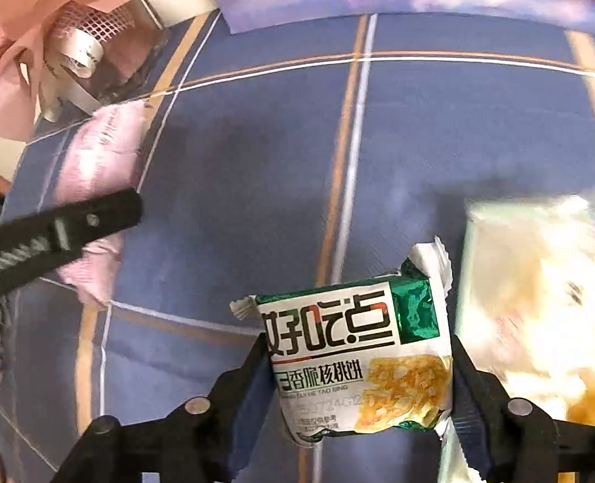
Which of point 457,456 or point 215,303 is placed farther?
point 215,303

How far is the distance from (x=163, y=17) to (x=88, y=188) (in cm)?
39.4

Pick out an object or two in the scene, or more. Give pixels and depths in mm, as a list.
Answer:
- green-rimmed box (471, 259): 152 mm
- green snack packet (354, 353): 94 mm

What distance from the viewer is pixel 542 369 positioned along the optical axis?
0.412 feet

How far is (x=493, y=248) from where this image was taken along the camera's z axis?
0.477ft

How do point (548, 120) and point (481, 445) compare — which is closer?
point (481, 445)

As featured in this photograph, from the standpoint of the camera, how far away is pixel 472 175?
0.193m

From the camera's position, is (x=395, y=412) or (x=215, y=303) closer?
(x=395, y=412)

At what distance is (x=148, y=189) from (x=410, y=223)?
0.754ft

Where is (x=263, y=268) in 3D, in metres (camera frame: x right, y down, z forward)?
(-0.022, 0.018, 0.225)

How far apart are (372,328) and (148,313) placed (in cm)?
21.3

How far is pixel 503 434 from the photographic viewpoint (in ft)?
0.194

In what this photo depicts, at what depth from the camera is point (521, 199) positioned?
0.582 ft

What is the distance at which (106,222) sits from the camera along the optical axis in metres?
0.133

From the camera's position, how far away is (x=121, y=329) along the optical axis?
0.257 metres

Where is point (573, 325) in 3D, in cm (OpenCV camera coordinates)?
(12.1, 3.8, 11.2)

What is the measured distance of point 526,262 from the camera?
0.129 m

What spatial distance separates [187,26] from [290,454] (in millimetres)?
487
